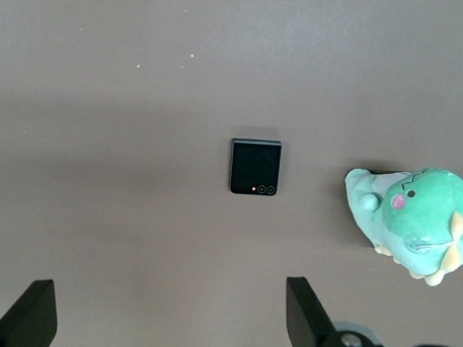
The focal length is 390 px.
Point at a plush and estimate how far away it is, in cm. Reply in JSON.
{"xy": [420, 218], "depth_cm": 42.7}
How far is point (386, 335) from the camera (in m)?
0.64
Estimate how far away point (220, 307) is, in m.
0.65
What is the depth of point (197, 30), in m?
0.56
